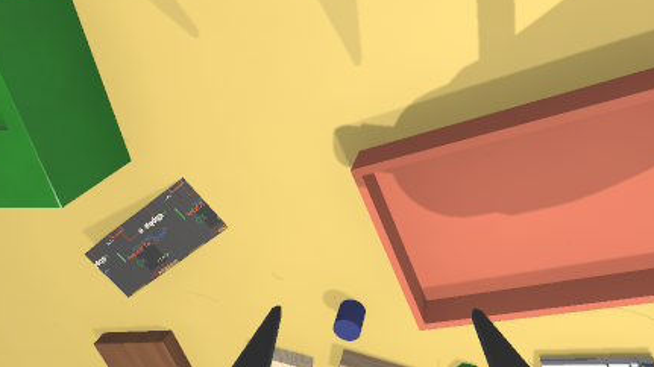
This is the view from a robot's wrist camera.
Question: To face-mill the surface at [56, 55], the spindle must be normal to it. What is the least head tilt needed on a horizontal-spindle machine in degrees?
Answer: About 0 degrees.

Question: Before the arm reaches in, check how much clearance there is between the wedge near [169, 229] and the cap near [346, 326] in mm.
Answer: About 90 millimeters.

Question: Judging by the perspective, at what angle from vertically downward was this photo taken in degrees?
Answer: About 33 degrees.

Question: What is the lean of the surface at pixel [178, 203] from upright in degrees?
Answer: About 81 degrees.

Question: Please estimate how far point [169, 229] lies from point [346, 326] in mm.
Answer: About 132 millimeters.

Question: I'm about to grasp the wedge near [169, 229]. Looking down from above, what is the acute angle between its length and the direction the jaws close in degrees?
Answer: About 39 degrees.

